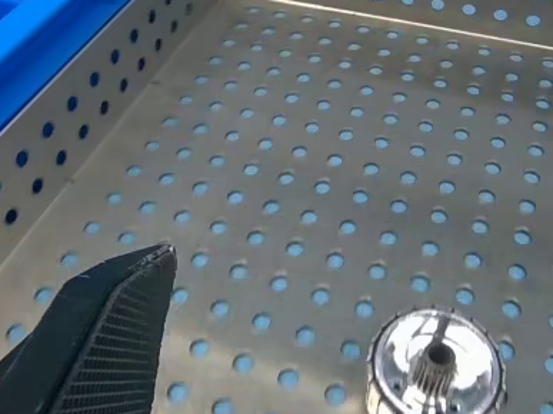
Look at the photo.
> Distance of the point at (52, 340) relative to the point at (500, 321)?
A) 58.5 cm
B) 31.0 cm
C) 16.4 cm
C
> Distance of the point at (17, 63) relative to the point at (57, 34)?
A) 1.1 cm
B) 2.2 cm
B
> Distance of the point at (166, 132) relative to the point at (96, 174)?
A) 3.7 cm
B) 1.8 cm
A
